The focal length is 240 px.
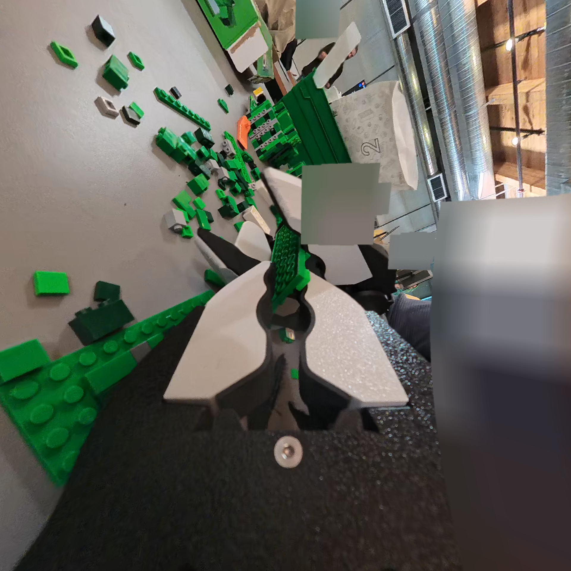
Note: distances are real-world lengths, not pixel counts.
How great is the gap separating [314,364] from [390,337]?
3.0 centimetres

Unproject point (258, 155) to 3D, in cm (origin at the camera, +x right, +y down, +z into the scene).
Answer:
(-4.1, -19.9, 36.6)

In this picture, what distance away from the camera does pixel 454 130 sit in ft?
14.23

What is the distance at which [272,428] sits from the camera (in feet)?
0.52

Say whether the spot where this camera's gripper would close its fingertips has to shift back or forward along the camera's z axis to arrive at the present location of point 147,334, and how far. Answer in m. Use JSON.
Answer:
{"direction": "back", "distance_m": 0.040}

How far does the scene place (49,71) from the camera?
0.11 m

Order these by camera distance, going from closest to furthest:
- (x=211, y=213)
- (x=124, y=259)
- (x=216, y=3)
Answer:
(x=124, y=259) < (x=211, y=213) < (x=216, y=3)

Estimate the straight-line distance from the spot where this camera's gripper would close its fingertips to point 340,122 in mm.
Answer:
492

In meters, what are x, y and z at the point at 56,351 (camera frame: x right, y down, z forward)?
(-0.074, 0.022, 0.078)

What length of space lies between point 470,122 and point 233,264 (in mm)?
5541

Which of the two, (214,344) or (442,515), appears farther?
(214,344)

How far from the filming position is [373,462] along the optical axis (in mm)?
48

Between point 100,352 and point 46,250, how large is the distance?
0.04 metres

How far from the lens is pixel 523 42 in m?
3.02

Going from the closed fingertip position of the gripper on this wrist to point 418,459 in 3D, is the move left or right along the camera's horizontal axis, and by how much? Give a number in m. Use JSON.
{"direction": "right", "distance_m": 0.027}

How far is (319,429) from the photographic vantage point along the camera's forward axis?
190mm

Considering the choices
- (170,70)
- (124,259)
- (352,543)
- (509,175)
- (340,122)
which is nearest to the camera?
(352,543)

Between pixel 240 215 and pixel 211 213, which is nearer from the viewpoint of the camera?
pixel 211 213

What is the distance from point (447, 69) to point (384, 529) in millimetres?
5901

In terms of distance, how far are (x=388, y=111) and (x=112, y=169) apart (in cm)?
46.9

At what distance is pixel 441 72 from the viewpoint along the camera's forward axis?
3949 mm

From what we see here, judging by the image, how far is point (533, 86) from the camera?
118.83 inches

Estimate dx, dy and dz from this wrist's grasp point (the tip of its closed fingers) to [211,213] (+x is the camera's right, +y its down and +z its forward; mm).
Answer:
(-60, -49, 49)

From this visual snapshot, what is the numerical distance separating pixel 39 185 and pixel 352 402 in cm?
13.5

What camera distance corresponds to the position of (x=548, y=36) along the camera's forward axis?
6.160ft

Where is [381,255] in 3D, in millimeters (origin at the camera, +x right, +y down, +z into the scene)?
(56, -18, 139)

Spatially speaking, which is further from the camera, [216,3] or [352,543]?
[216,3]
